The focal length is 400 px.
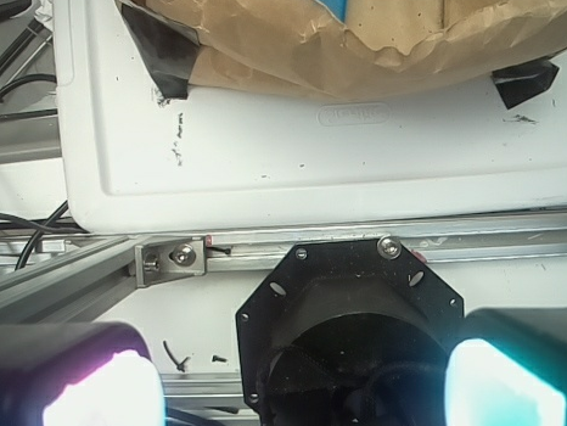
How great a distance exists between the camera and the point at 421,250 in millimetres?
302

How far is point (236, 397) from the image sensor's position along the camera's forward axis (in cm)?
33.0

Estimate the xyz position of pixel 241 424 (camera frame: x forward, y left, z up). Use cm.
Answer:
(33.5, 3.5, -17.8)

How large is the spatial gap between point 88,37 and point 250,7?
0.210m

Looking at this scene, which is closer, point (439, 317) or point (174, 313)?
point (439, 317)

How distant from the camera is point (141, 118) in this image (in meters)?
0.307

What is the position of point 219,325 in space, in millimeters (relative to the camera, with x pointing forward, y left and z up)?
(329, 52, -92)

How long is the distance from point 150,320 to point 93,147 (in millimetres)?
147

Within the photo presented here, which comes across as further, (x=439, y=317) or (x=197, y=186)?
(x=197, y=186)

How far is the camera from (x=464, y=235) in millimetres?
297

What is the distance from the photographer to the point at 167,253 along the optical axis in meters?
0.306

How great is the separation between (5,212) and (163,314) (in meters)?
0.167

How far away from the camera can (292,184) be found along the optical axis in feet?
0.989

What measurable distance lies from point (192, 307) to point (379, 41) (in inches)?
9.77

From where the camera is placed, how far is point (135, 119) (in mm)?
307

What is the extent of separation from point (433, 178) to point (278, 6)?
0.186m

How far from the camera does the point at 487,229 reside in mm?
295

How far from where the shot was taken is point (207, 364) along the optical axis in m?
0.332

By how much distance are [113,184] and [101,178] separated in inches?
0.41

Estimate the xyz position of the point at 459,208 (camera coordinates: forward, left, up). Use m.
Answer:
(0.292, -0.129, 0.003)
